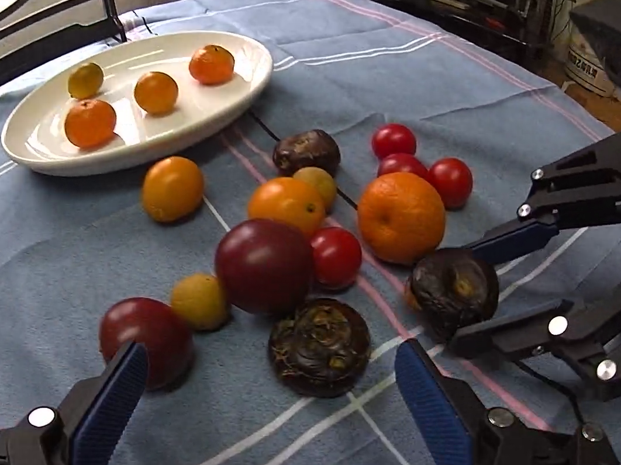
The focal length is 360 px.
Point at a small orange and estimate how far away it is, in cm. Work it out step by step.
Location: (283, 199)
Edge pixels: (254, 192), (325, 215)
Size in pixels = sqrt((325 - 254)^2 + (215 - 192)^2) = 75 px
Actual size ≈ 3.7 cm
Distance from the camera = focal length * actual size / size in pixels = 360 * 3.7 / 75 = 17.8 cm
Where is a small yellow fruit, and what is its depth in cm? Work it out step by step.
Location: (199, 302)
Edge pixels: (187, 277), (210, 330)
Size in pixels = sqrt((210 - 187)^2 + (330 - 277)^2) = 58 px
Actual size ≈ 2.5 cm
Distance from the camera = focal length * actual size / size in pixels = 360 * 2.5 / 58 = 15.5 cm
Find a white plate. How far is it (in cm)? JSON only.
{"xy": [34, 138], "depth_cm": 26.5}
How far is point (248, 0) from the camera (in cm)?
57.3
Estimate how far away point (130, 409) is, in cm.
9.5
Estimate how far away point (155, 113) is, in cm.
27.7
